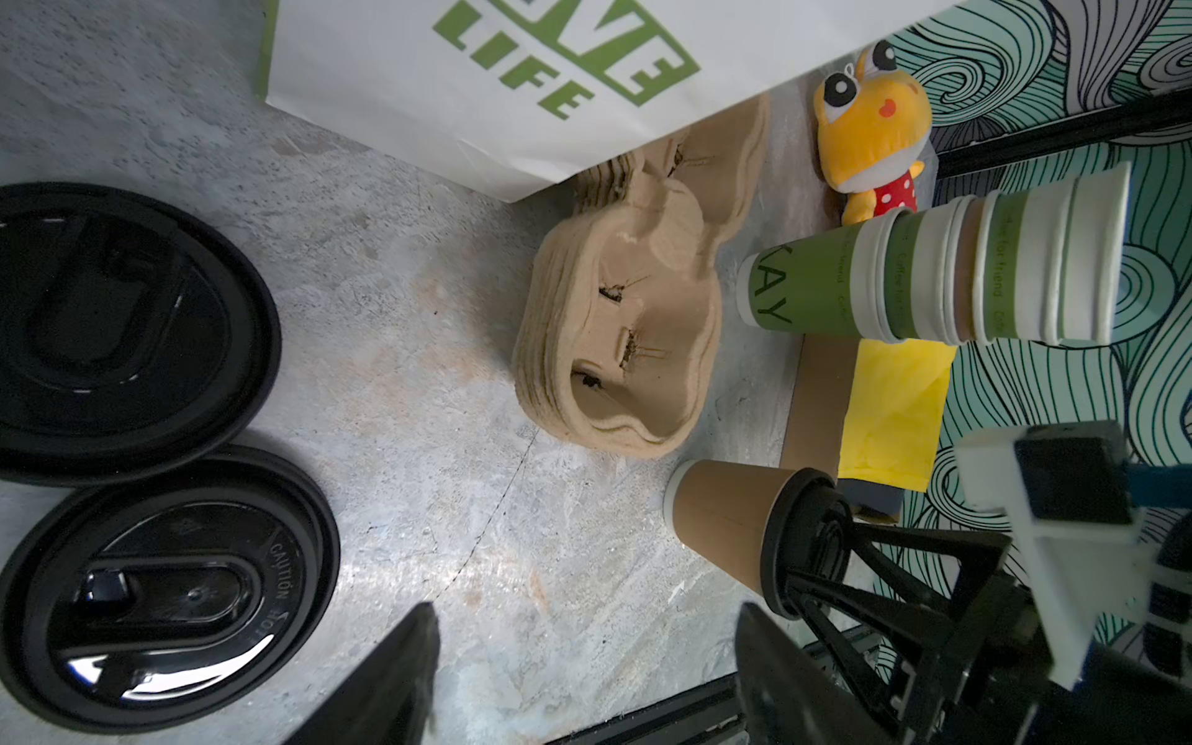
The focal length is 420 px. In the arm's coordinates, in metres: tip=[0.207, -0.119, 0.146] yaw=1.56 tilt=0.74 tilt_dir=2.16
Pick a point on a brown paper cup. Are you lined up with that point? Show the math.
Brown paper cup: pixel (722, 523)
Spot straight below the gripper: (407, 476)
Gap right in the image ≈ 0.182 m
Gap up in the image ≈ -0.049 m
Image right, in the arm's axes = (cos(yaw), sin(yaw)) = (cos(1.56), sin(1.56)) = (0.011, 1.000)
Image up, in the arm's axes = (-sin(yaw), cos(yaw)) = (-1.000, 0.011)
Move = gap right × image right + gap up × image up = 0.182 × (0.011, 1.000) + (-0.049) × (-1.000, 0.011) = (0.051, 0.181) m
Target = tip + move = (0.207, -0.119) + (0.051, 0.181) = (0.258, 0.062) m
Length of the move = √(0.051² + 0.181²) = 0.188 m
Lined up (within 0.02 m)? 0.188 ≥ 0.02, so no
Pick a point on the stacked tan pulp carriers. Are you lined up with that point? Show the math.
Stacked tan pulp carriers: pixel (619, 335)
Spot straight below the gripper: (407, 476)
Gap right in the image ≈ 0.108 m
Gap up in the image ≈ 0.065 m
Image right, in the arm's axes = (cos(yaw), sin(yaw)) = (cos(1.56), sin(1.56)) = (0.011, 1.000)
Image up, in the arm's axes = (-sin(yaw), cos(yaw)) = (-1.000, 0.011)
Move = gap right × image right + gap up × image up = 0.108 × (0.011, 1.000) + 0.065 × (-1.000, 0.011) = (-0.064, 0.109) m
Target = tip + move = (0.207, -0.119) + (-0.064, 0.109) = (0.143, -0.010) m
Length of the move = √((-0.064)² + 0.109²) = 0.126 m
Lined up (within 0.02 m)? 0.126 ≥ 0.02, so no
